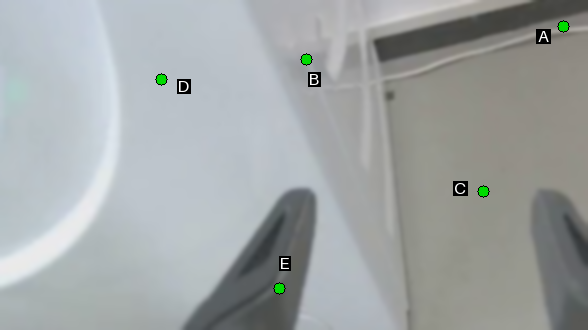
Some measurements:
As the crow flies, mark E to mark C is 23.4 in.
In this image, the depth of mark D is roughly 11.7 in.
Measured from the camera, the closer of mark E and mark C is mark E.
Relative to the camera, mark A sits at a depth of 31.1 in.
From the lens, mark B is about 13.4 in away.
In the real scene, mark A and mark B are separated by 24.8 in, point to point.
